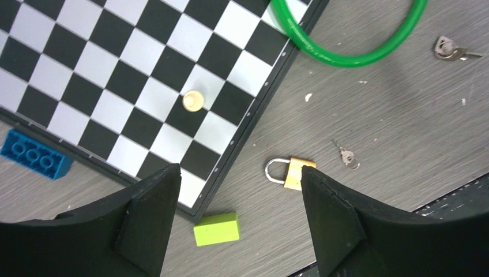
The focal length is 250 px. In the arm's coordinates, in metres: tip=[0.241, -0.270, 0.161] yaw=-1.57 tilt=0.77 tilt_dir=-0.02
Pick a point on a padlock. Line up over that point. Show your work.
Padlock: pixel (296, 163)
Going straight down, the gripper lands at: (238, 144)
Error right in the image ≈ 0.067 m
Error up in the image ≈ -0.023 m
Image right, in the arm's axes = (cos(yaw), sin(yaw)) = (cos(-1.57), sin(-1.57)) = (0.001, -1.000)
Image up, in the arm's axes = (-sin(yaw), cos(yaw)) = (1.000, 0.001)
Move = error right * image right + error up * image up = 0.067 * (0.001, -1.000) + (-0.023) * (1.000, 0.001) = (-0.023, -0.067) m
Goal = tip + move = (0.241, -0.270) + (-0.023, -0.067) = (0.218, -0.337) m
Distance to move = sqrt((-0.023)^2 + (-0.067)^2) = 0.071 m
Already lined up (within 0.02 m)? 0.071 >= 0.02, so no
